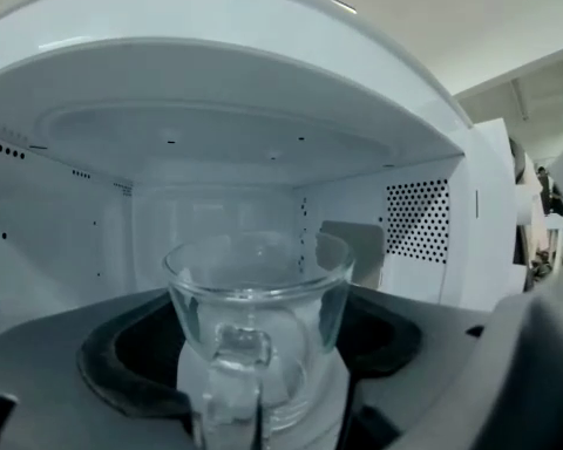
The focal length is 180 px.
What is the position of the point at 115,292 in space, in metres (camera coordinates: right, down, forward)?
(-0.219, 0.101, 0.176)

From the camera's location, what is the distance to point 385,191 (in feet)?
0.540

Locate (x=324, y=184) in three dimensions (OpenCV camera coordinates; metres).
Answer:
(0.064, -0.058, 0.255)

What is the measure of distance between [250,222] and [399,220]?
0.218m

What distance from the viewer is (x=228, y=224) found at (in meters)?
0.284

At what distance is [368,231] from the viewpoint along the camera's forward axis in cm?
18.9

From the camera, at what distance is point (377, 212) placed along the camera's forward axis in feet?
0.580

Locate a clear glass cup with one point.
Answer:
(259, 306)

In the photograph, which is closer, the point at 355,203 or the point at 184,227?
the point at 355,203

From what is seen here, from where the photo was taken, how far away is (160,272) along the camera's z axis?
0.243 m

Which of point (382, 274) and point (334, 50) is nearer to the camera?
point (334, 50)

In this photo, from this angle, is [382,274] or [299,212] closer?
[382,274]

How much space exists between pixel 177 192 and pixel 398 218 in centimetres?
28.9

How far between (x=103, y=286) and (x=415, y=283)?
339mm

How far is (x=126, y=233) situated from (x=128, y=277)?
67 millimetres

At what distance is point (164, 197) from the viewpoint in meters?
0.237

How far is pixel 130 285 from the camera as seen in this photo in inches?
8.35

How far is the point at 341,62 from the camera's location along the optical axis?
3.9cm
